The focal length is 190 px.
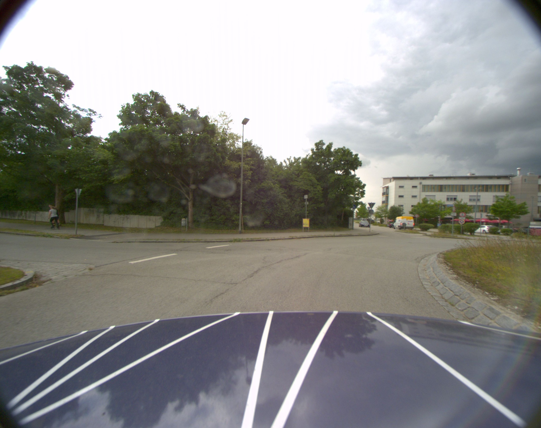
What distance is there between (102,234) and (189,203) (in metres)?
6.14

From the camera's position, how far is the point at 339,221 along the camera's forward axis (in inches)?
1080

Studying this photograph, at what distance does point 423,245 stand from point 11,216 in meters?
43.5

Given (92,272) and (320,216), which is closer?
(92,272)

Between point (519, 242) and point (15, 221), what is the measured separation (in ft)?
130

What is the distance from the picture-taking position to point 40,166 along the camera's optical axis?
16.9 metres

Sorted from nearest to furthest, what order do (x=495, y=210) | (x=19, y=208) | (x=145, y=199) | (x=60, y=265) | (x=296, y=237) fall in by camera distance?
(x=60, y=265) < (x=296, y=237) < (x=145, y=199) < (x=19, y=208) < (x=495, y=210)

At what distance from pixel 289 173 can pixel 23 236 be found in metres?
21.2

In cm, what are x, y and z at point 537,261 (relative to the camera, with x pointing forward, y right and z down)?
(553, 775, 131)

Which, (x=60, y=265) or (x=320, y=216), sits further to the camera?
(x=320, y=216)

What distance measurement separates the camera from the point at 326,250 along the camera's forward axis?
30.0ft

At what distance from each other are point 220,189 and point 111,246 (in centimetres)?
1002

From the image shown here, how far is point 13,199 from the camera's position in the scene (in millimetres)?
22928

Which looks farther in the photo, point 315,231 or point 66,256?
point 315,231

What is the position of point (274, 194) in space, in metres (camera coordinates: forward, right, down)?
(18.09, 0.28, -2.04)

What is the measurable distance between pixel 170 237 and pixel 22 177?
67.3 ft

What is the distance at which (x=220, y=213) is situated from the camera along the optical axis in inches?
639

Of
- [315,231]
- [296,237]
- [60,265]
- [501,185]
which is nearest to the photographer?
[60,265]

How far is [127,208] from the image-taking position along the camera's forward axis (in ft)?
56.3

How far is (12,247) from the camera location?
8176 millimetres

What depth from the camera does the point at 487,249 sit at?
690cm

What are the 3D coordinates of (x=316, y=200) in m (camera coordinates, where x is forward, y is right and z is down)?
(19.57, 4.66, -1.56)

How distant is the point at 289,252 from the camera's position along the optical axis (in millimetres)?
8685
